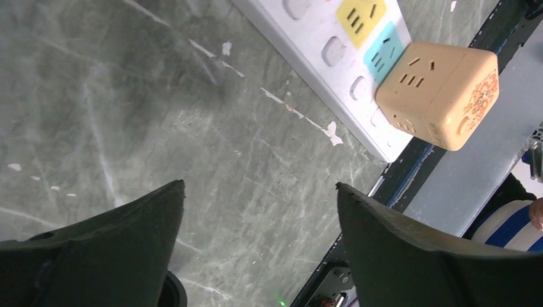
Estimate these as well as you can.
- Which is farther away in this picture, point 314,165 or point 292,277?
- Point 292,277
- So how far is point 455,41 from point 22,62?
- 0.372 m
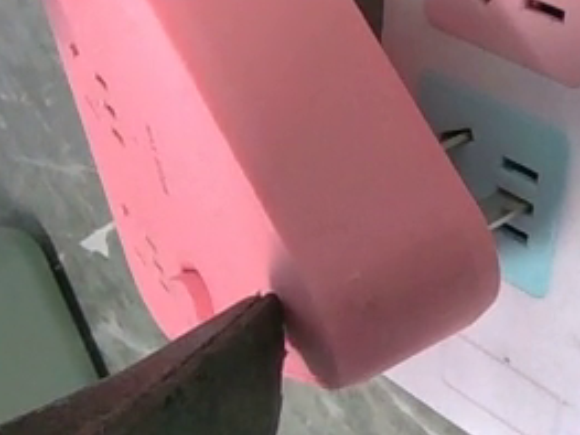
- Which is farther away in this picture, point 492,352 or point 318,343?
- Point 492,352
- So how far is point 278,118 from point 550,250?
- 0.053 m
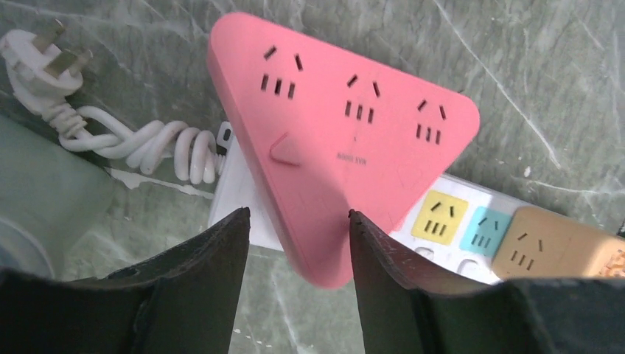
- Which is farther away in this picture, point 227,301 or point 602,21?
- Point 602,21
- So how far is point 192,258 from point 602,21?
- 0.323 m
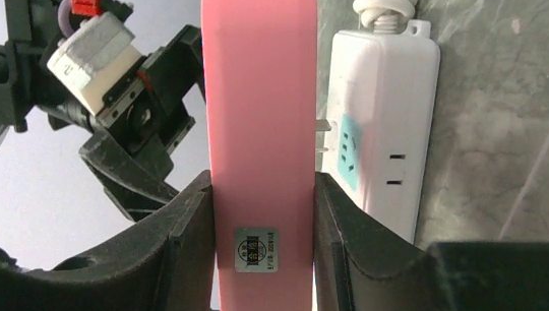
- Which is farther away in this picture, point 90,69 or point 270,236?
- Point 90,69
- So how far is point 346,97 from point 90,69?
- 0.164 m
